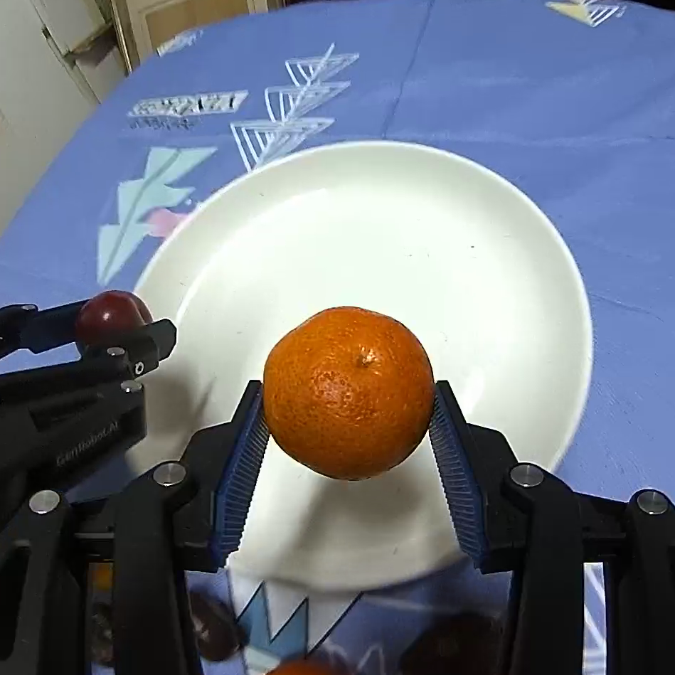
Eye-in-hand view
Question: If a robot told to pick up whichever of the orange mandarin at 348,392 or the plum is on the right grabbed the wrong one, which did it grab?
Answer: The plum

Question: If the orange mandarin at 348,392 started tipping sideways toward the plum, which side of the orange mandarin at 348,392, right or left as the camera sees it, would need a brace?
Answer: Left

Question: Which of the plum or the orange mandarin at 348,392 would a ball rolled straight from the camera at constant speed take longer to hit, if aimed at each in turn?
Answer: The plum

